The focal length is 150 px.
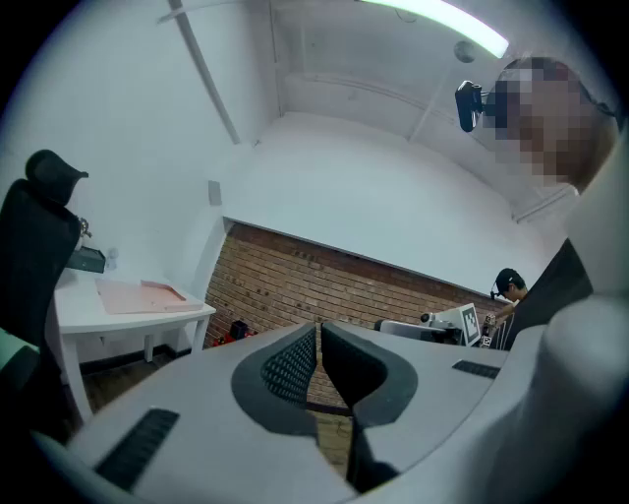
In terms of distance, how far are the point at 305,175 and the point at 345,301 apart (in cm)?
115.5

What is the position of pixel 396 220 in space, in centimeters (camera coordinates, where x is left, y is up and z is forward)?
(-70.1, 25.8, 117.2)

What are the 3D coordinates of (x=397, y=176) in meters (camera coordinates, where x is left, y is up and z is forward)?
(-0.827, 0.747, 1.288)

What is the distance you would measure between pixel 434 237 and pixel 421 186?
1.839ft

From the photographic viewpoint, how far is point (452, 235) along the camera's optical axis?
1154 mm

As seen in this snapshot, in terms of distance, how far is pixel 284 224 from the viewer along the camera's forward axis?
116.2 cm

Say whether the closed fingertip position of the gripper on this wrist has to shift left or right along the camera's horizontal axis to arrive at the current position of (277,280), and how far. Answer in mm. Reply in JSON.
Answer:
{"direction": "left", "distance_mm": 321}

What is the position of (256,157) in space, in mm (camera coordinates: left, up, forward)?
(617, 970, 1338)

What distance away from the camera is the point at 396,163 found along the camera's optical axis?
1.330 m

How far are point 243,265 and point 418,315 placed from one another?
5.353ft

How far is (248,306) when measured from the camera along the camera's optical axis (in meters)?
1.141

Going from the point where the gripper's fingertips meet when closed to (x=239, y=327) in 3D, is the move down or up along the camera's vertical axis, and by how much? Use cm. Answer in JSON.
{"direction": "down", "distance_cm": 48.8}

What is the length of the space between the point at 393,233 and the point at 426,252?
348 mm

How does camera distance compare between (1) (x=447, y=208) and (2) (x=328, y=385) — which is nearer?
(2) (x=328, y=385)

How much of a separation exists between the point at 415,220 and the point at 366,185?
547 mm

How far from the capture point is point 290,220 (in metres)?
1.169

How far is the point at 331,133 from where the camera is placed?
56.21 inches

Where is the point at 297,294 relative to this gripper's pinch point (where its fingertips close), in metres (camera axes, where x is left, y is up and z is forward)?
(0.154, -0.304, 1.061)

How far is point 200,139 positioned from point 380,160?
1645mm

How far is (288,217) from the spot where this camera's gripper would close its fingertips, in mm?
1140

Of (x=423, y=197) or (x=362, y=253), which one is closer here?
(x=362, y=253)

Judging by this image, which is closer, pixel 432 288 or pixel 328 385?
pixel 328 385

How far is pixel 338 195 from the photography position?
121.6 centimetres

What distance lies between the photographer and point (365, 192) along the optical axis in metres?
1.231

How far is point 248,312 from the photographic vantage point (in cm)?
112.9
